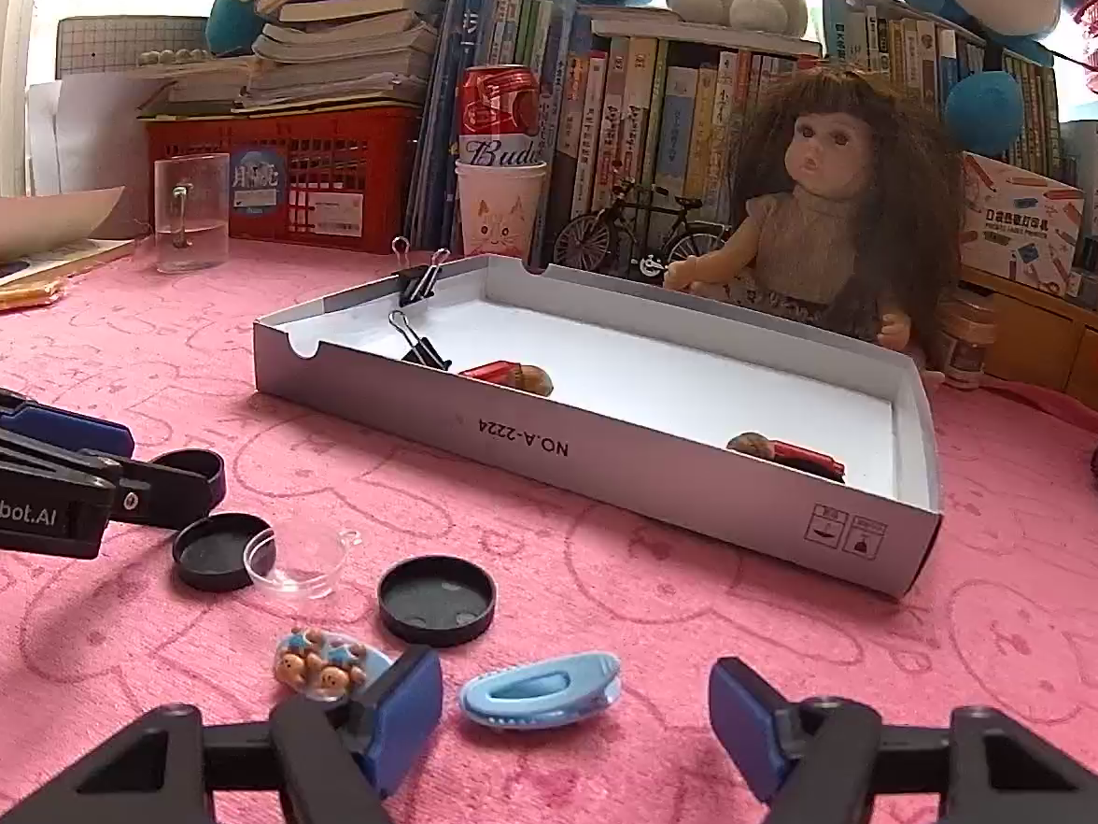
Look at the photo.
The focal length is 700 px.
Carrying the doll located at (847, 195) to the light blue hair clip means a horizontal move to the left in the frame.
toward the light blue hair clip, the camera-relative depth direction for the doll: closer
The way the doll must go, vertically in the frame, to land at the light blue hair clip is down.
